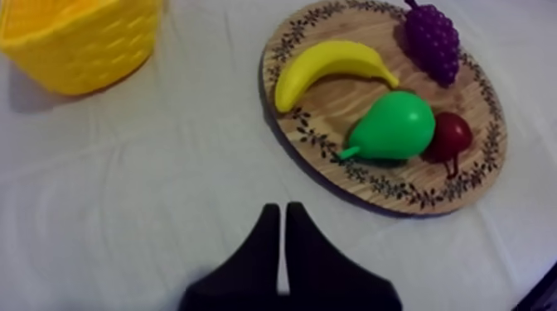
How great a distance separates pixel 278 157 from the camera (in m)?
0.316

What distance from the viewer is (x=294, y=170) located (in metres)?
0.309

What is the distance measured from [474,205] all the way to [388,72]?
186mm

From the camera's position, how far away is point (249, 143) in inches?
12.63

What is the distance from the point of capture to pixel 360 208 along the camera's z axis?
0.965 ft

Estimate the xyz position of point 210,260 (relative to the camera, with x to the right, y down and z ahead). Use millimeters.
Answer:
(-59, 89, 263)

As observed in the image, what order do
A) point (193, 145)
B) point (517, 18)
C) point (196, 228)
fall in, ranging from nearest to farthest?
point (196, 228), point (193, 145), point (517, 18)

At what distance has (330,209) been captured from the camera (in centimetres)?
29.2

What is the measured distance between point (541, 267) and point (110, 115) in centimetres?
53.2

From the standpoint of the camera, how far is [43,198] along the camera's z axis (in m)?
0.271

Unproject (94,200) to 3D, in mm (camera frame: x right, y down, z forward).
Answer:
(-181, 43, 278)

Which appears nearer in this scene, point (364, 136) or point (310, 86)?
point (364, 136)

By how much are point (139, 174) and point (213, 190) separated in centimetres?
7.8

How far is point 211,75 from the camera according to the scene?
0.361 m

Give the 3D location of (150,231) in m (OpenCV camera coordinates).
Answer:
(-0.116, 0.067, 0.270)

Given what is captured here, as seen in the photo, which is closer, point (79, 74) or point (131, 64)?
point (79, 74)

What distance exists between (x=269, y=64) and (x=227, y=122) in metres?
0.087

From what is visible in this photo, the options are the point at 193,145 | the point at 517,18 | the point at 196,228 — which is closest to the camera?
the point at 196,228

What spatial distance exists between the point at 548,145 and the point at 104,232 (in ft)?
1.899

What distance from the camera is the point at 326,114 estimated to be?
339 millimetres

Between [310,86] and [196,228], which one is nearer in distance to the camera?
[196,228]

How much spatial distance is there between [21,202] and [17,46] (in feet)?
0.551

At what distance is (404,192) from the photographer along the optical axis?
0.295 m
